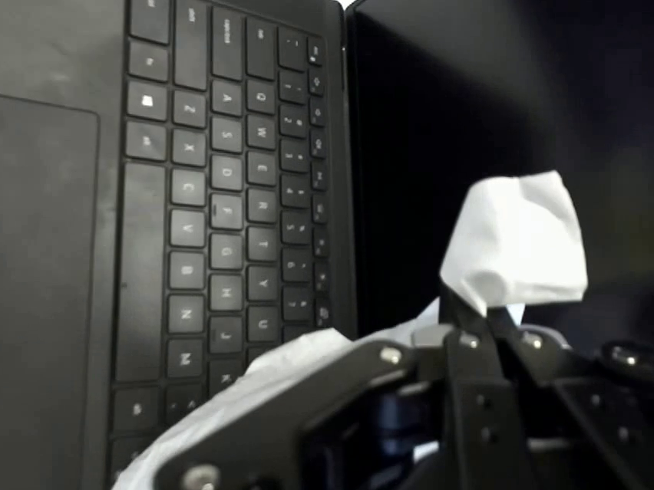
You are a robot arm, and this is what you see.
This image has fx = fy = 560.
how far away is the keyboard at (224,175) from the camera in this shot
(Unit: m)
Answer:
0.273 meters
So how far away from us is the point at (169,135) in this picture? (Unit: m)
Answer:
0.266 meters
the depth at the point at (494,113)? (Unit: m)
Answer:
0.244 meters
nearer the camera? the tissue at (517,239) or the point at (189,458)
Answer:
the point at (189,458)
